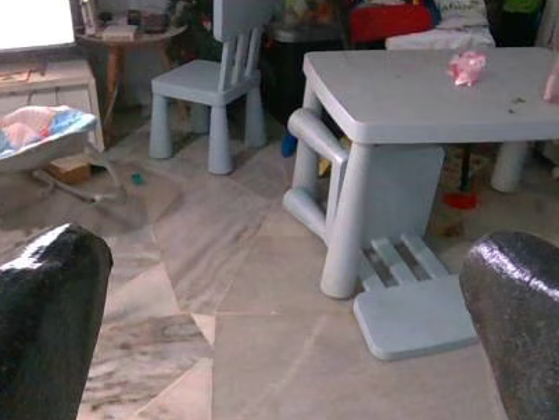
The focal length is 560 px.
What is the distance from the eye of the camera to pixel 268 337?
1.243m

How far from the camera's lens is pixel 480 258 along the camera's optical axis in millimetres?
98

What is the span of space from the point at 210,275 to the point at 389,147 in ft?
1.742

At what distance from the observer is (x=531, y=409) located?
0.082m

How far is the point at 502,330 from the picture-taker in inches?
3.52

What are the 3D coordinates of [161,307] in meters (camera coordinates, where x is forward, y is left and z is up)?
(1.305, 0.276, -0.227)

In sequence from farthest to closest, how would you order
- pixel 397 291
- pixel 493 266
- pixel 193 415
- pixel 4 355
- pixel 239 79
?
pixel 239 79 > pixel 397 291 > pixel 193 415 > pixel 493 266 > pixel 4 355

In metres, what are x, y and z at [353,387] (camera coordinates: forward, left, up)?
(1.141, -0.145, -0.355)

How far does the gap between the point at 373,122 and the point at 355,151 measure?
0.234ft

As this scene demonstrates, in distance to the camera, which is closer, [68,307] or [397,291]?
[68,307]

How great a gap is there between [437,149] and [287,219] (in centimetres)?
45.6

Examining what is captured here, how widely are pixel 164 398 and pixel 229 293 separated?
331 millimetres

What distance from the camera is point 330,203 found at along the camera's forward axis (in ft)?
4.563

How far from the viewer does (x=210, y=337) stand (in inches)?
48.56

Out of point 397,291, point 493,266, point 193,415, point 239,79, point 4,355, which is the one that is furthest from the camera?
point 239,79

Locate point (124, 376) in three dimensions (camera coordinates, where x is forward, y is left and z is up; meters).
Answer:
(1.128, 0.317, -0.339)

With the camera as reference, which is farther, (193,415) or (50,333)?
(193,415)

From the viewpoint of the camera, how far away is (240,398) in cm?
110.1

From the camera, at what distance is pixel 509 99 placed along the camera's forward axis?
4.291 feet

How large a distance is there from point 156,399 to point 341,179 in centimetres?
63.7

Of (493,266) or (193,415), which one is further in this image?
(193,415)

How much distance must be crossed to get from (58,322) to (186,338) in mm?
1195

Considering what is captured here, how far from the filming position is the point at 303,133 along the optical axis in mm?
1478
